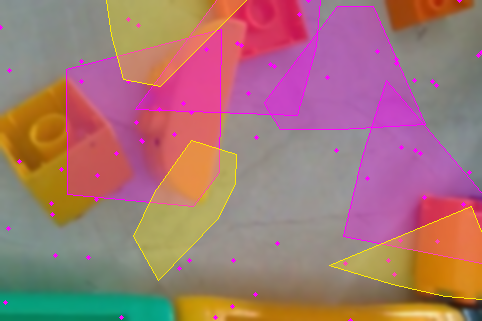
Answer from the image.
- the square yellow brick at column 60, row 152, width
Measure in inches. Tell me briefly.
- I'd put it at 1.3 inches.
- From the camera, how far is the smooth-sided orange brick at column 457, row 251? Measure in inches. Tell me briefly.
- It's roughly 9.1 inches from the lens.
